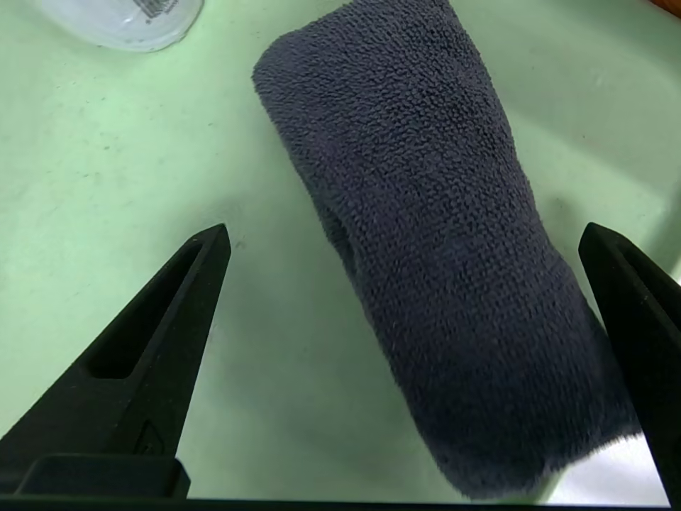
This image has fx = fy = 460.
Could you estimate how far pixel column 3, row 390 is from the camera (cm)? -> Depth: 15.1 cm.
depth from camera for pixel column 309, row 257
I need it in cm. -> Depth: 14.8 cm.
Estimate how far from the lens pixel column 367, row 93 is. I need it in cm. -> The depth is 10.4 cm.
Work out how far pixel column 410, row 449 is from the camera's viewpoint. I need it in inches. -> 5.6 in.
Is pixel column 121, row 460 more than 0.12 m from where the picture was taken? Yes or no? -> no
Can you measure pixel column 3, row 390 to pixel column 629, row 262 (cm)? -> Best guess: 18.7 cm.
